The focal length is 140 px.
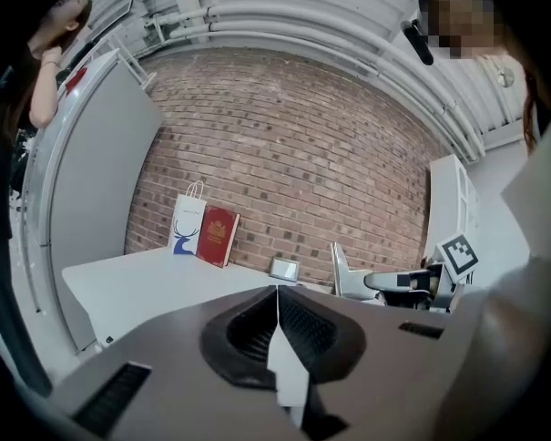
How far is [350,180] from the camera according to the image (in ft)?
2.491

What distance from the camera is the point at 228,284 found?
1.549 feet

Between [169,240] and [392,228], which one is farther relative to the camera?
[392,228]

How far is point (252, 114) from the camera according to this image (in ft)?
2.369

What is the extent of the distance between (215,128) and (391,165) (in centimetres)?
122.5

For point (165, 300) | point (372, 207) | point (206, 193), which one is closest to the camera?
point (165, 300)

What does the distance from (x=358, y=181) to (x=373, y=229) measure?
317 millimetres

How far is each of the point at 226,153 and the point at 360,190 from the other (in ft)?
2.722

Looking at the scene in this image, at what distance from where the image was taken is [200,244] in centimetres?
62.0

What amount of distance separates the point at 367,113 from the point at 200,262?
1.491 metres

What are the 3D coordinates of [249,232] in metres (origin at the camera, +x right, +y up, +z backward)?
(-0.140, -0.065, -0.716)

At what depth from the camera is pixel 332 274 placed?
0.743 meters

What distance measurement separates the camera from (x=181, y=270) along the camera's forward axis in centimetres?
44.6

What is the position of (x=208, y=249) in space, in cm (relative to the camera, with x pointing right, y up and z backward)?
(-32.2, -13.8, -61.0)

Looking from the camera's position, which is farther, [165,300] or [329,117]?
[329,117]

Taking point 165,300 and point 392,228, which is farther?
point 392,228

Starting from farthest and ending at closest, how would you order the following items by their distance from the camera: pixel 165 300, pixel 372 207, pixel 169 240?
pixel 372 207 → pixel 169 240 → pixel 165 300

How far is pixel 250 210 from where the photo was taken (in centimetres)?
71.7

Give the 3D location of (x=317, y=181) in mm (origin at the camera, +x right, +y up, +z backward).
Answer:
(237, 220, -744)

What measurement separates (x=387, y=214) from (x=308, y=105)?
90.9 cm

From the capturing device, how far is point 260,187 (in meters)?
0.722

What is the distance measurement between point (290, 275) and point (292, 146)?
72.0cm

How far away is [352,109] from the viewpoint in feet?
2.541
